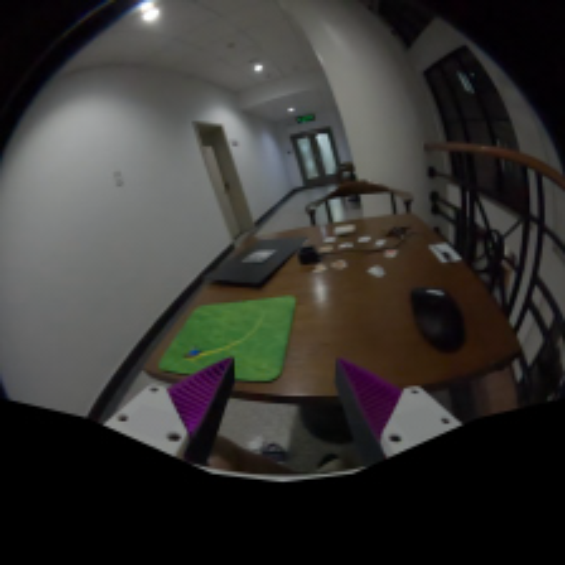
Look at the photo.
Query: Tell me if the spot at pixel column 192, row 364 is beyond 20 cm from the camera.
Result: Yes.
Query: If you measured from the camera, how much farther would the spot at pixel column 298, row 366 be than the black mouse at column 437, row 319? Answer in a sentence.
Result: Compared with the black mouse at column 437, row 319, the spot at pixel column 298, row 366 is farther from the lens by 6.3 cm.
Query: What's the distance to the brown wooden table at column 354, row 283 from the camera position? Answer in a sentence.
Result: The camera sees the brown wooden table at column 354, row 283 at a depth of 44.5 cm.
Query: Compute the norm of the vector from the spot at pixel column 192, row 364 to the spot at pixel column 311, row 240. Answer in a sentence.
Result: The 3D distance between the spot at pixel column 192, row 364 and the spot at pixel column 311, row 240 comes to 53.3 cm.
Query: The green mat at column 230, row 334 closer than the spot at pixel column 228, row 435?
Result: Yes.
Query: Which sits further from the lens, the spot at pixel column 220, row 256 or the spot at pixel column 165, row 356? Answer in a sentence.
Result: Ranking the spot at pixel column 165, row 356 and the spot at pixel column 220, row 256 by depth, the farther comes out as the spot at pixel column 220, row 256.
